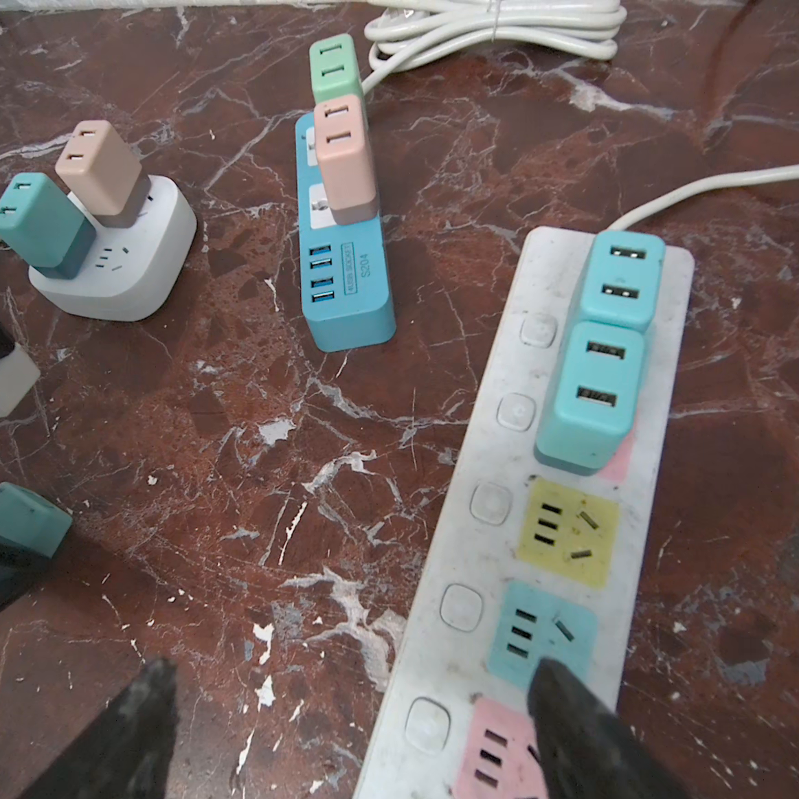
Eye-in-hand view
Q: In this gripper-camera view, which is farther from the fingertips: the white power strip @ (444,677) or the small white socket block @ (119,287)?
A: small white socket block
Q: Imagine someone sliding the small white socket block @ (119,287) over to the green plug. Right or left, in the image?
A: right
Q: On screen, relative to the green plug, is the white power strip up or down?
A: down
